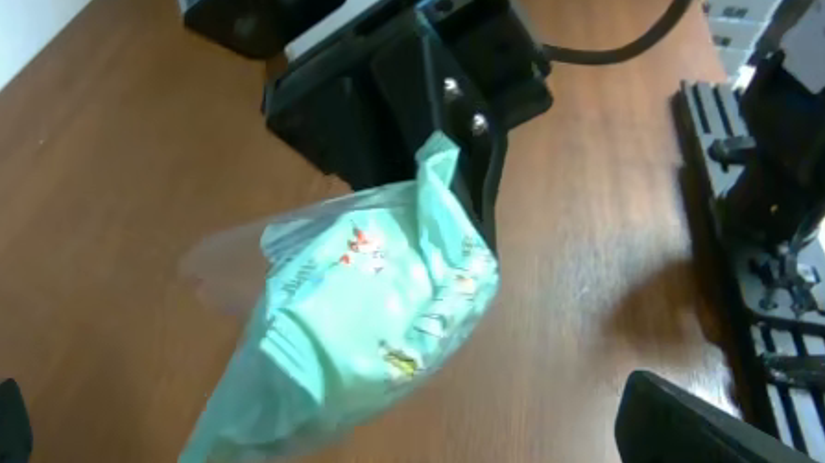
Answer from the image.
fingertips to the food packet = 0.049 m.
